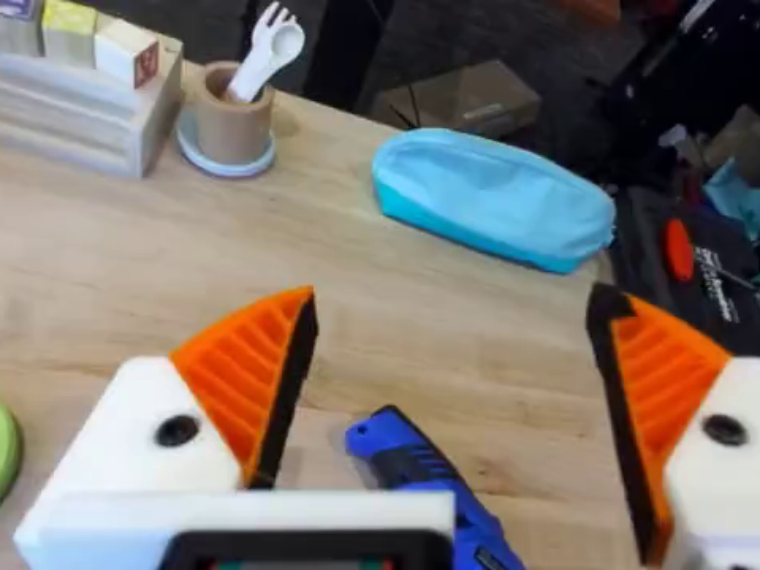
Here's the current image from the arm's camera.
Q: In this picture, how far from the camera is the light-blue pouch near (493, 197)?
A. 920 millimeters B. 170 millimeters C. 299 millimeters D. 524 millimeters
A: D. 524 millimeters
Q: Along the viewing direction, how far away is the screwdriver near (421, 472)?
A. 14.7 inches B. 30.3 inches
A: A. 14.7 inches
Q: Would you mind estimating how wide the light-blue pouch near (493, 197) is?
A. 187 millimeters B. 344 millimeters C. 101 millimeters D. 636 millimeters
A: C. 101 millimeters
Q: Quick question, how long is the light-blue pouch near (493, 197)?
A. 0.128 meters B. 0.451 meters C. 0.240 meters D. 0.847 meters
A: C. 0.240 meters
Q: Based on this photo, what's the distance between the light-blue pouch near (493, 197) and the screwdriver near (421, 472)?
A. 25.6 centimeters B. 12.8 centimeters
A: A. 25.6 centimeters
